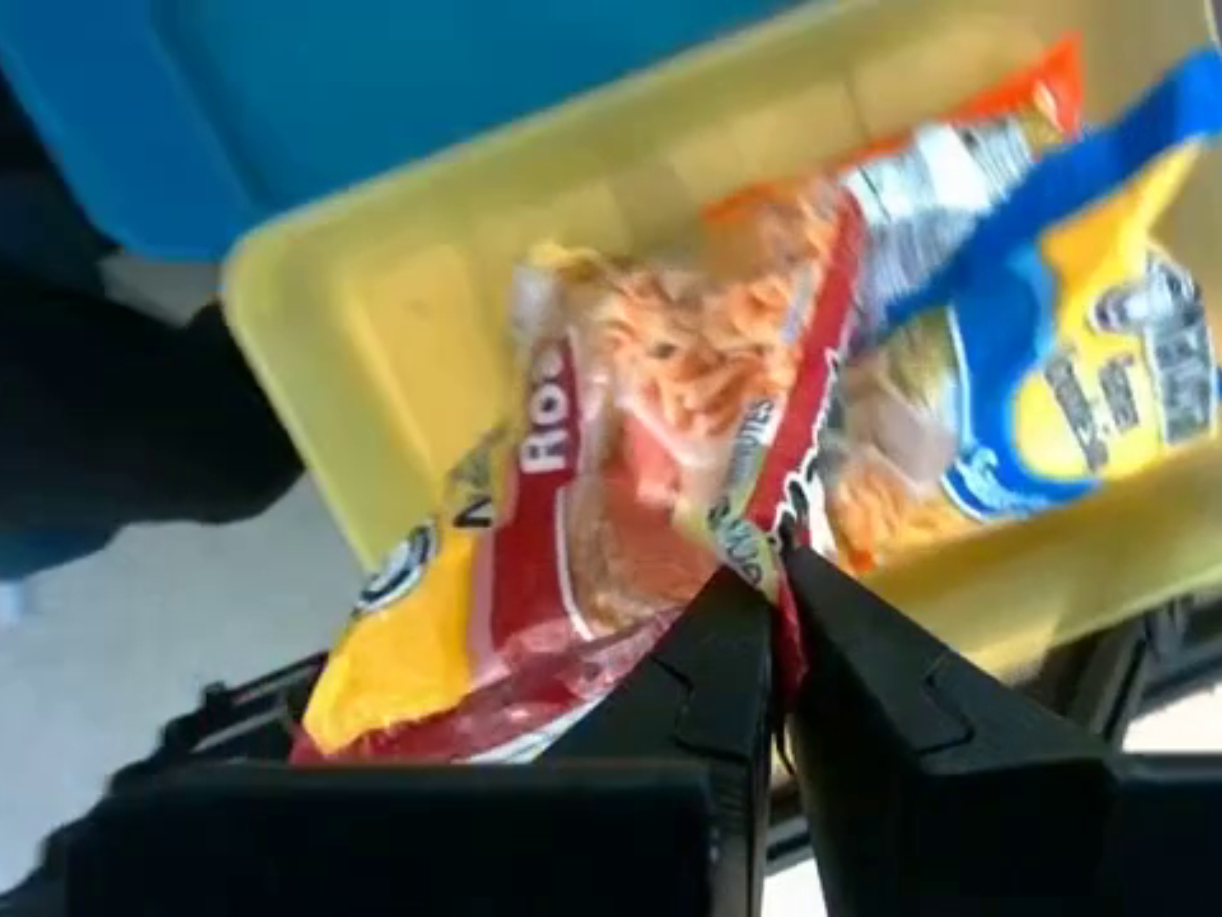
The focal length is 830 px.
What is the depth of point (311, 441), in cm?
22.0
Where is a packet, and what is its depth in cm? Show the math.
Pixel: (1034, 383)
Endpoints: (974, 226), (1139, 469)
Apparent size = √((1139 - 974)² + (469 - 226)²) = 294 px
Real size ≈ 6.2 cm
Distance = focal length · real size / apparent size = 830 · 6.2 / 294 = 17.5 cm
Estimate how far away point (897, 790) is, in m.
0.06
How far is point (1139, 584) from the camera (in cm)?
25.4
